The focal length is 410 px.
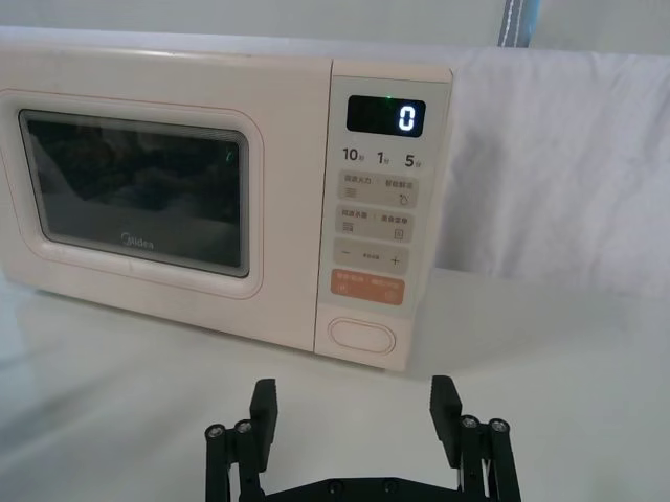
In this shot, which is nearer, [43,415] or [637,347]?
[43,415]

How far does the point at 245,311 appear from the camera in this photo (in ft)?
1.21

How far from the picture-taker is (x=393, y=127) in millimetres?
279

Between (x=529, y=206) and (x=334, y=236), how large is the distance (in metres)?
0.42

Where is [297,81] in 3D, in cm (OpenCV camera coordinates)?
(-2.5, -11.9, 28.4)

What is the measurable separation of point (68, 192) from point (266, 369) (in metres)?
0.24

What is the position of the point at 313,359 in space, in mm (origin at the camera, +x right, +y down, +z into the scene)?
(-19, 97, 378)

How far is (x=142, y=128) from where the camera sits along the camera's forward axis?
0.33 m

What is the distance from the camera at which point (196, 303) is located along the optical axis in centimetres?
38.0

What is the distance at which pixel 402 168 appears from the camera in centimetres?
28.7

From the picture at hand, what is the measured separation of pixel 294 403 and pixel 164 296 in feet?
0.53

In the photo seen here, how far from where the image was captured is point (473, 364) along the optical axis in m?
0.39

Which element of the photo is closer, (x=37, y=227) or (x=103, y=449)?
(x=103, y=449)

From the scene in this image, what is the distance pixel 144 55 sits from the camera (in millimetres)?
302

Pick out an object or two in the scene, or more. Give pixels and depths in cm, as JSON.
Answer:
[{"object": "button", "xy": [363, 335], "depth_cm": 34.4}, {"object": "orange key", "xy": [366, 288], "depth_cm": 32.7}]

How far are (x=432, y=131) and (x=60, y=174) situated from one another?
0.33 meters

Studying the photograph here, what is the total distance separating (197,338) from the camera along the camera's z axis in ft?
1.29

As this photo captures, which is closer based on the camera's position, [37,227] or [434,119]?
[434,119]
